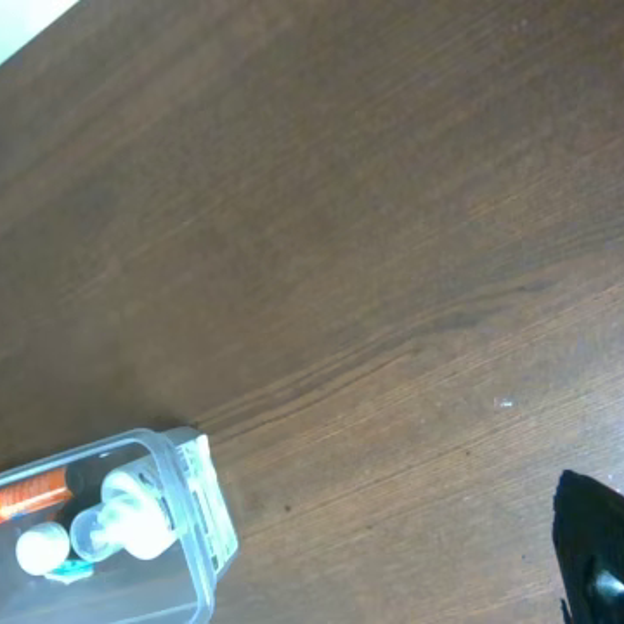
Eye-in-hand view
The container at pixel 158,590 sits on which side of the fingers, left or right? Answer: It's left for the container at pixel 158,590.
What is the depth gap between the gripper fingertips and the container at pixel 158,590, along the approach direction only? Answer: Approx. 25.6 centimeters.
